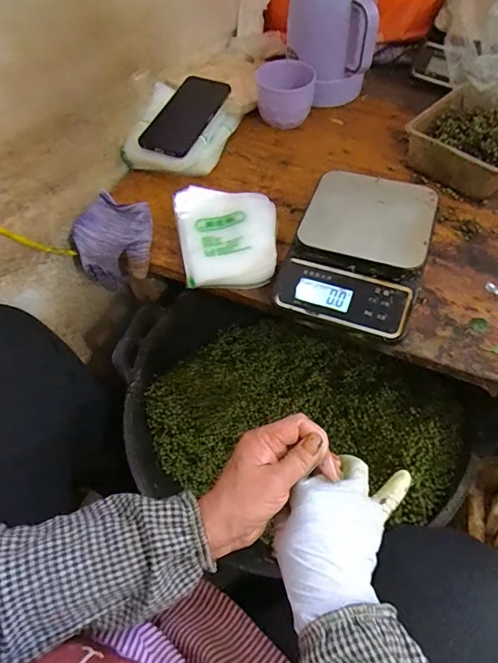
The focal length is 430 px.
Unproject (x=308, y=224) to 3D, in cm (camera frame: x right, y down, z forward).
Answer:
(7.1, -12.8, 51.7)

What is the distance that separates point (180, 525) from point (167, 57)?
2.257ft

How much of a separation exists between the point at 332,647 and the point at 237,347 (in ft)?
1.63

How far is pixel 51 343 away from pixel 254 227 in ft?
0.96

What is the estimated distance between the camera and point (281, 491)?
1.060ft

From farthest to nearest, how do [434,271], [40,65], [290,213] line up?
[290,213] → [434,271] → [40,65]

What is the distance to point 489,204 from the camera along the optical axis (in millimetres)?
600

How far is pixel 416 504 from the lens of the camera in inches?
19.50

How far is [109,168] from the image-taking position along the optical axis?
637 mm

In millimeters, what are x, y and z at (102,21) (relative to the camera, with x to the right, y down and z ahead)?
(-172, -364, 509)

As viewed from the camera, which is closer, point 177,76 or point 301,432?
point 301,432

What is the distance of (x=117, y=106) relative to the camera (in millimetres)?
624

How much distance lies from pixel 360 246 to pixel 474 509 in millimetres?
344

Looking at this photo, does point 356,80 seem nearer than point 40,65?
No

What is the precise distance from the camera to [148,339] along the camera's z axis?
62.3cm

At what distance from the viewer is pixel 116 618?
0.31 m

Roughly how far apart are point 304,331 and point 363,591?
488mm

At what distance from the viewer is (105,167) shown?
62.8cm

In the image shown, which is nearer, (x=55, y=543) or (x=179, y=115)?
(x=55, y=543)

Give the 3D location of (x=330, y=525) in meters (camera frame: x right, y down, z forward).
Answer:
(0.061, 0.145, 0.322)

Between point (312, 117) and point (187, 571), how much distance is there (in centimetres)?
71.7

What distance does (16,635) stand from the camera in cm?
28.3

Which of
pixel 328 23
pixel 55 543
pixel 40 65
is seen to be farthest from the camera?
pixel 328 23
